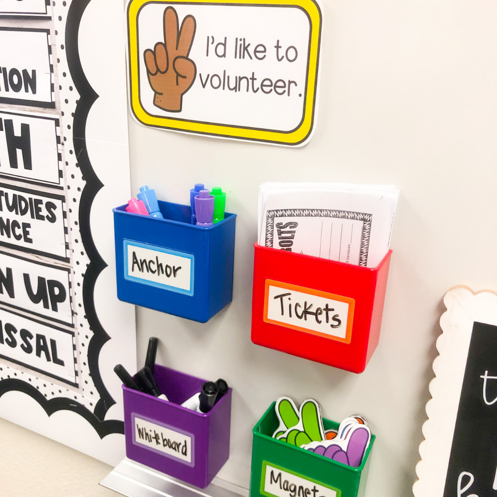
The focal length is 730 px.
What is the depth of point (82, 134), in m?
0.69
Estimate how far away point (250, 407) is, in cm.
69.3
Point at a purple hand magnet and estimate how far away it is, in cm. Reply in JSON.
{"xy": [357, 446], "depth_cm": 62.3}
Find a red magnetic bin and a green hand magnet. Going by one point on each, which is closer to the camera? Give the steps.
Red magnetic bin: pixel (318, 307), depth ≈ 57.3 cm
Green hand magnet: pixel (305, 425), depth ≈ 65.3 cm
Comparison: 57.3 < 65.3
Closer: red magnetic bin
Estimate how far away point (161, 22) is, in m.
0.61
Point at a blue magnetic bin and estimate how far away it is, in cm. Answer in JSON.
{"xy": [175, 261], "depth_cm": 61.9}
